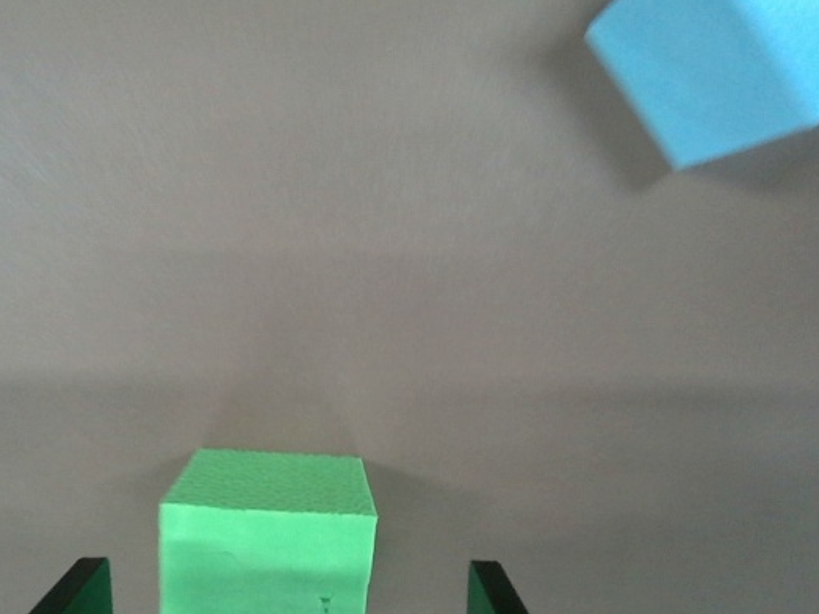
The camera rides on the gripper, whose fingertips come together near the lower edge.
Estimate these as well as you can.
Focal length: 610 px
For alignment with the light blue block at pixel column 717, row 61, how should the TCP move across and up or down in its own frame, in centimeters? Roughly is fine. right: 12 and up: 15
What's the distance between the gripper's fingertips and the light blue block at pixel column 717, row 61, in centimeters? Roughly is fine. 19
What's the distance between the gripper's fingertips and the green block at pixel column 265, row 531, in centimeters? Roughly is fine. 2
